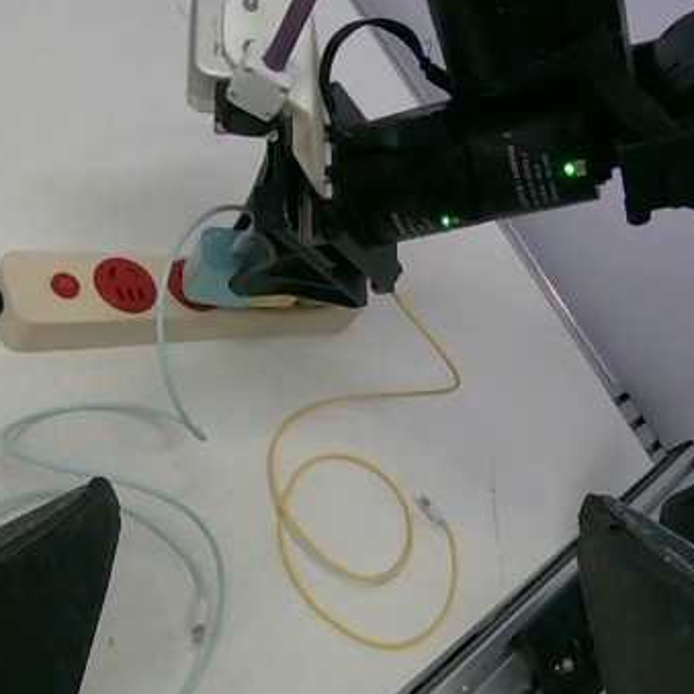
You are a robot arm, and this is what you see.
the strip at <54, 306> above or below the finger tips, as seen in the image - above
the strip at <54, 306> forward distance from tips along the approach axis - 23.0 cm
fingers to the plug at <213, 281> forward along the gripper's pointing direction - 26.3 cm
